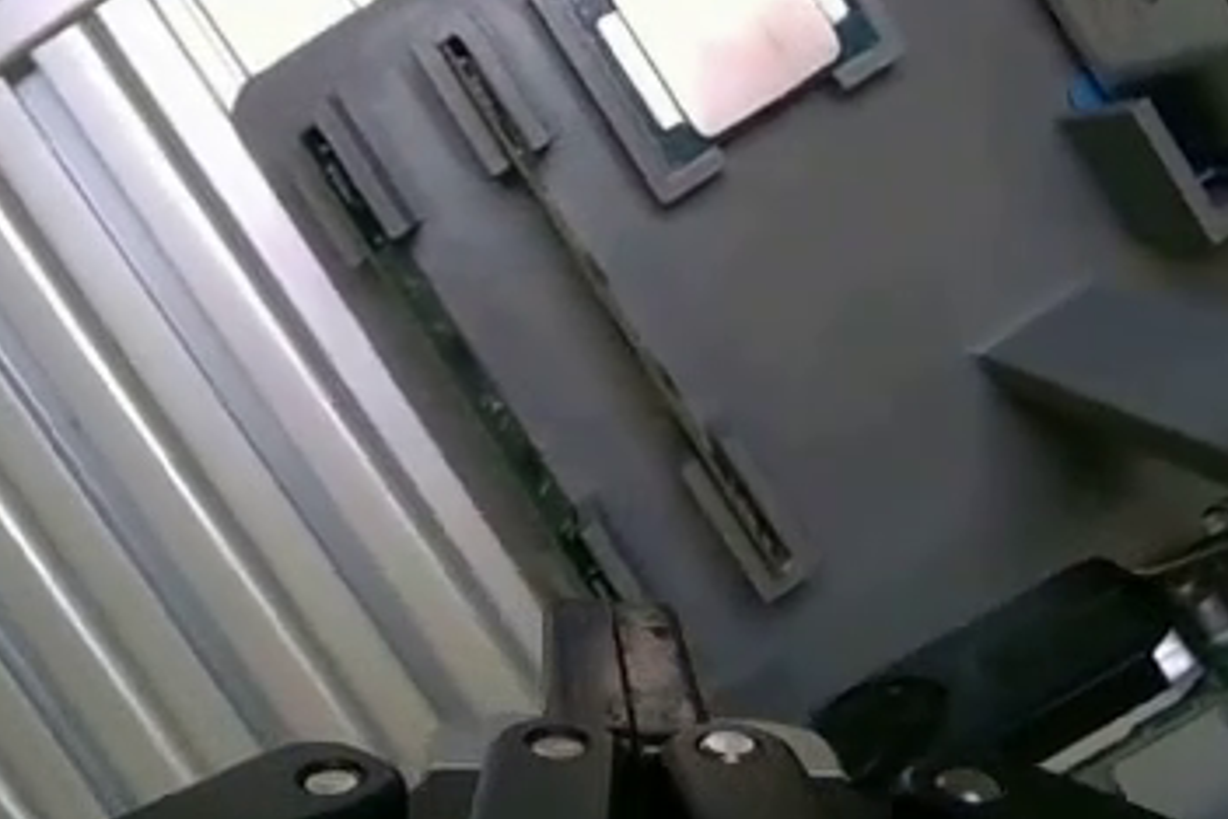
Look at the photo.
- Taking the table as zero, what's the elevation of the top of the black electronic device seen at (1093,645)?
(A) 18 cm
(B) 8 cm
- B
